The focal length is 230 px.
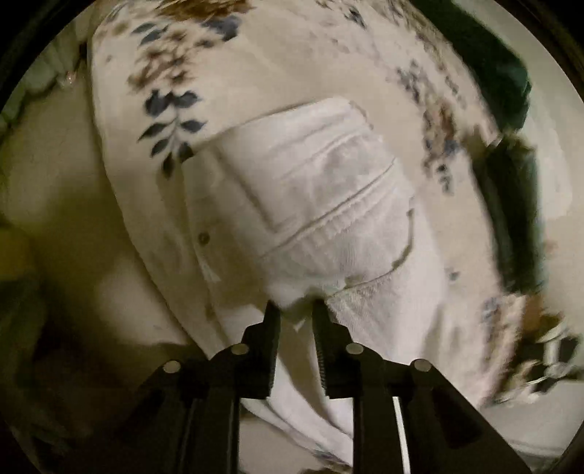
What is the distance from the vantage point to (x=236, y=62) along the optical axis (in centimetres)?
14.6

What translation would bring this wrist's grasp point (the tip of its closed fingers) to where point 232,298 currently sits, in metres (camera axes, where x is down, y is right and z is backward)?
(-0.004, -0.038, -0.003)

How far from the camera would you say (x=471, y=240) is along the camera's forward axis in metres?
0.27

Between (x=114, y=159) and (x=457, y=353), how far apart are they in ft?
1.56

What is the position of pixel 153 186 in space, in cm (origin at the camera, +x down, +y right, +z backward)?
(-4.3, -9.9, -13.2)

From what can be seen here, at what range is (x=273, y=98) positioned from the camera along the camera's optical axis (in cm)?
16.0

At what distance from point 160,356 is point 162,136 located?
166 mm

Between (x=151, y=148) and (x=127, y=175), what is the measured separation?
0.087ft

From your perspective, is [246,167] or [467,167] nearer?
[246,167]

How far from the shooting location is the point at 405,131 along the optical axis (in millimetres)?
211

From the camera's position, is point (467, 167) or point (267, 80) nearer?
point (267, 80)

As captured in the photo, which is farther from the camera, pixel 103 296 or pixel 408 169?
pixel 408 169

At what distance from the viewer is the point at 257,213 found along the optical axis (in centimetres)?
12.9

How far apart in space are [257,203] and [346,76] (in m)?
0.18

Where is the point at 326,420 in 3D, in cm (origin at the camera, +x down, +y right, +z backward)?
(16.3, 3.1, -16.4)

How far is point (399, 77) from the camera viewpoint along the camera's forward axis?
0.724 feet

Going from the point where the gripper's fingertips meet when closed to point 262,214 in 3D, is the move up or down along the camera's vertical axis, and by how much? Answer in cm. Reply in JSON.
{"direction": "up", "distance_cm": 5.4}

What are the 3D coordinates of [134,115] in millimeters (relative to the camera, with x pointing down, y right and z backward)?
(-105, -127, -121)

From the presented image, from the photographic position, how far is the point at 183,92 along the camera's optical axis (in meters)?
0.14

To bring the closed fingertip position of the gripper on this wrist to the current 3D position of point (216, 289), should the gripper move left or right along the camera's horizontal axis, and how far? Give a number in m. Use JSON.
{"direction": "left", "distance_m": 0.047}

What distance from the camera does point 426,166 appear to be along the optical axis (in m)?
0.22

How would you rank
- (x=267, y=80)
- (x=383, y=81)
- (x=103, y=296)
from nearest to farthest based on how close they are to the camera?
1. (x=103, y=296)
2. (x=267, y=80)
3. (x=383, y=81)

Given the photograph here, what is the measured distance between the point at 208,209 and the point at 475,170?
44.5cm

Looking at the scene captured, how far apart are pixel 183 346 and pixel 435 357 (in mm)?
270

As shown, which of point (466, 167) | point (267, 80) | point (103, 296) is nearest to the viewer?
point (103, 296)

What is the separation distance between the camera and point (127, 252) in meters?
0.13

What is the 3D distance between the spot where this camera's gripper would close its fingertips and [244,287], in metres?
0.03
